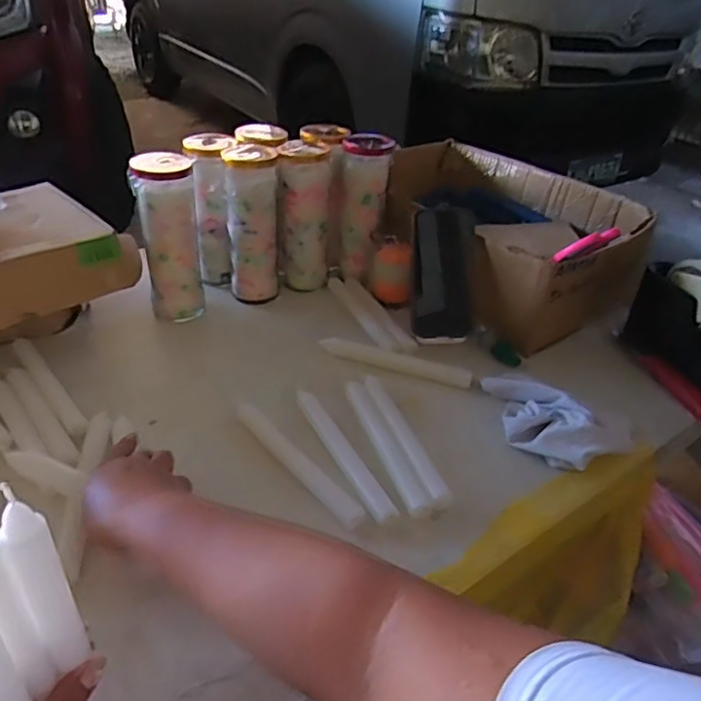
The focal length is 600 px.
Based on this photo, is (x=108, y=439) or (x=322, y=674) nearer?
(x=322, y=674)

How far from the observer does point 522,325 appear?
778 millimetres

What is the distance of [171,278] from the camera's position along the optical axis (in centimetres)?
79.1

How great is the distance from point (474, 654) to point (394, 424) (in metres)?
0.36

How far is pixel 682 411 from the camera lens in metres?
0.73

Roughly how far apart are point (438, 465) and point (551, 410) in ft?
0.53

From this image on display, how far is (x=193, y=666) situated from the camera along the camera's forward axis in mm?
433

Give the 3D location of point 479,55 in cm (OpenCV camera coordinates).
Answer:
(49.5, -113.4, 230.9)

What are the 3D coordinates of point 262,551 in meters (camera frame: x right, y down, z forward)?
(-0.056, 0.128, 0.382)

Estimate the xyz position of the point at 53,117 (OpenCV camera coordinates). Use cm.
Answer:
(-94.9, -74.4, 192.0)

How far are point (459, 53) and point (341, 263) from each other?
1750 mm

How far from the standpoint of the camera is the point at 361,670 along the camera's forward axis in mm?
325

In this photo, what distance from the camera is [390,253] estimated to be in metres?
0.86

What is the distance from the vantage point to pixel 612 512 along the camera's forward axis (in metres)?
0.64

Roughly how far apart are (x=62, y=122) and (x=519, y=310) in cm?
178.5

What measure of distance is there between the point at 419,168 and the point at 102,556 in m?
0.95

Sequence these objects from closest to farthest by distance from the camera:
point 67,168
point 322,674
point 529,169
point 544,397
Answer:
point 322,674, point 544,397, point 529,169, point 67,168

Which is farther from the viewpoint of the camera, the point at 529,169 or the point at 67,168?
the point at 67,168

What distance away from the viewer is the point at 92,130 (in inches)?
80.89

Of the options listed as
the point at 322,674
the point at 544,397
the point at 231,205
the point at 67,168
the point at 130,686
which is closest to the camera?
the point at 322,674

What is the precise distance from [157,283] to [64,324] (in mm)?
130

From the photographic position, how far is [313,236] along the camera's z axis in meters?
0.87

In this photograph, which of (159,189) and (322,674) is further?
(159,189)
